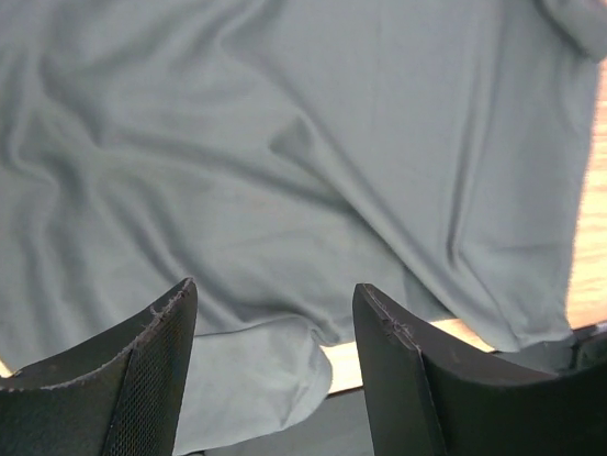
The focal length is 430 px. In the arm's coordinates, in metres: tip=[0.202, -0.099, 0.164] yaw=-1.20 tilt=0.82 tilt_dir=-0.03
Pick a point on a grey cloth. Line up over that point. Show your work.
Grey cloth: pixel (288, 136)
Where the gripper would land: (191, 230)
Offset right in the image ≈ 0.068 m
Offset up in the image ≈ 0.063 m
Image right, in the arm's axes = (cos(yaw), sin(yaw)) = (cos(-1.20), sin(-1.20)) = (0.362, -0.932)
Image up, in the arm's axes = (-sin(yaw), cos(yaw)) = (0.932, 0.362)
Move = offset right × image right + offset up × image up = 0.068 × (0.362, -0.932) + 0.063 × (0.932, 0.362) = (0.083, -0.041) m
New position = tip + move = (0.202, -0.099) + (0.083, -0.041) = (0.285, -0.140) m
Distance to move = √(0.083² + (-0.041)²) = 0.093 m
Already lined up (within 0.02 m)? 0.093 ≥ 0.02, so no
